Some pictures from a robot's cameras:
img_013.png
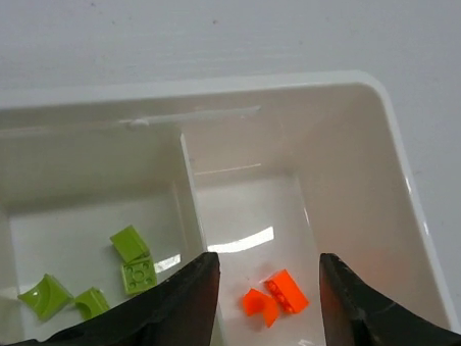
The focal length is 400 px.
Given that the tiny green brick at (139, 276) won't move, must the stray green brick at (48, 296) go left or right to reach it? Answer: right
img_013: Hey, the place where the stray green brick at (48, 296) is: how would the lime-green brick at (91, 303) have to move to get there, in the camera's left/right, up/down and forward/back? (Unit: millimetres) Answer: left 21 mm, up 3 mm, back 0 mm
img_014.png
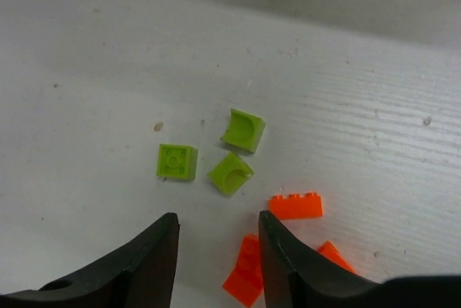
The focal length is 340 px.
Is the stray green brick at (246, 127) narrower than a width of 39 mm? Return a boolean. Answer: true
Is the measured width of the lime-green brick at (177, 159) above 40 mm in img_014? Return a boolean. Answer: false
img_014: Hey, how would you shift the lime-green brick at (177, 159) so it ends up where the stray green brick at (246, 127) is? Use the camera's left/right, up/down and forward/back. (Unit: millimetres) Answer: right 33 mm, up 15 mm, back 4 mm
